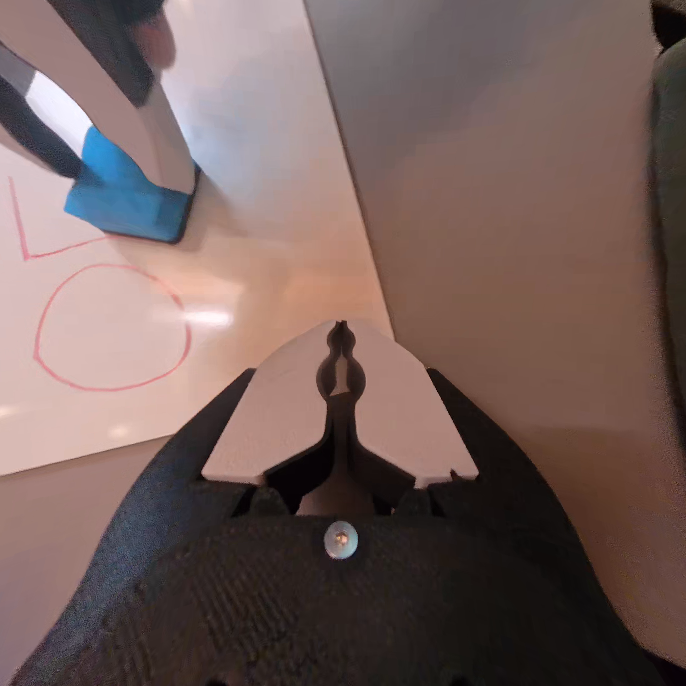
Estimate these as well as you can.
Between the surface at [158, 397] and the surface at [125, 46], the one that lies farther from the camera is the surface at [158, 397].
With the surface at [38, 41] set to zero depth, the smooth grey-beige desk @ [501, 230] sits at 7 cm.
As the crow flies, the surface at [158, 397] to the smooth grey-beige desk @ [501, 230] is 20 cm.
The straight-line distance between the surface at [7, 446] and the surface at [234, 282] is 15 cm.
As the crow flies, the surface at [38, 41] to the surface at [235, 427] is 12 cm.
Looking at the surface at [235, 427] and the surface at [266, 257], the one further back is the surface at [266, 257].
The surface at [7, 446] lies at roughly 15 cm from the camera.
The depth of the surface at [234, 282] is 16 cm.
